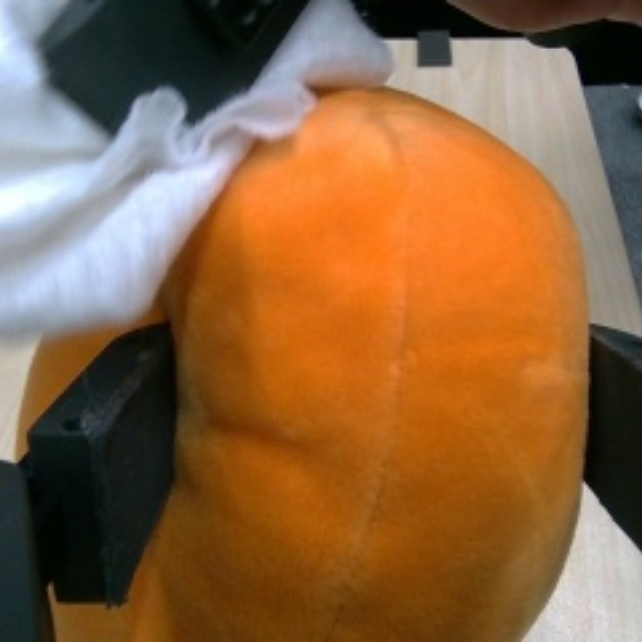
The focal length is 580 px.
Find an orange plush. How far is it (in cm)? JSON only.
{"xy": [373, 300], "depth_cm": 7.0}
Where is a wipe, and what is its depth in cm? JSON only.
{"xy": [70, 218], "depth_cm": 7.1}
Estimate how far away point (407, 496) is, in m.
0.070
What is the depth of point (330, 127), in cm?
8.4
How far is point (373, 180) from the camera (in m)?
0.073
